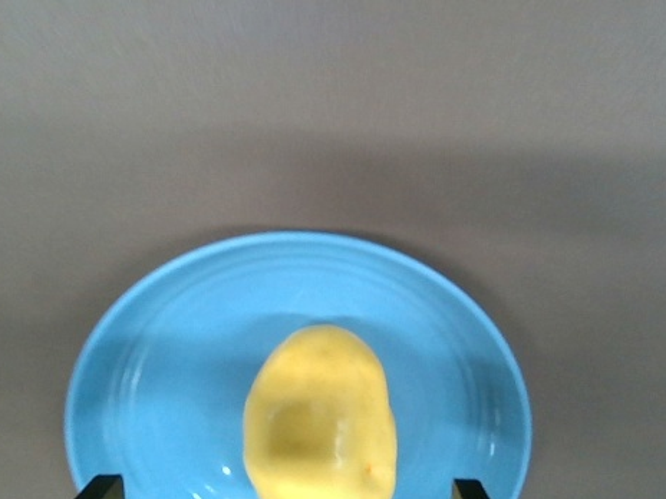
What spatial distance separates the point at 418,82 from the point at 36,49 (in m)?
0.146

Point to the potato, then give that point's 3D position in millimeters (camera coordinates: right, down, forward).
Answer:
(319, 433), at (-5, 66, 195)

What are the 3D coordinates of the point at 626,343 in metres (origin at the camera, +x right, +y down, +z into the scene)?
(0.131, 0.042, 0.245)

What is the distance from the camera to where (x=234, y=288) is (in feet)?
0.754

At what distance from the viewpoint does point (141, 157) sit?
224 millimetres

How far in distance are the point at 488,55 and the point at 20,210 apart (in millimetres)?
197

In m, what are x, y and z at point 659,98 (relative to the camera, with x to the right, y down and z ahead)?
(0.126, -0.058, 0.219)

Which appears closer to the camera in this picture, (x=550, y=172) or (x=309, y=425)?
(x=309, y=425)

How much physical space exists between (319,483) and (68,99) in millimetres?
175

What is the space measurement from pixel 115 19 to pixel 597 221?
0.206 m

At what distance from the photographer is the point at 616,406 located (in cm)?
25.4

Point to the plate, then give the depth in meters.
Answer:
(138,402), 0.242 meters

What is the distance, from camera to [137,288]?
0.217m

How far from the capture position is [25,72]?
0.709 feet

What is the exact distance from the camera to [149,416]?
24.5 centimetres

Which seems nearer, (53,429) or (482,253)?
(482,253)

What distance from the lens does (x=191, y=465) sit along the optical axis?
0.832 feet

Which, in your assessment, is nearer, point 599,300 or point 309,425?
point 309,425

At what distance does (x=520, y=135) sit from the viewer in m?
0.222
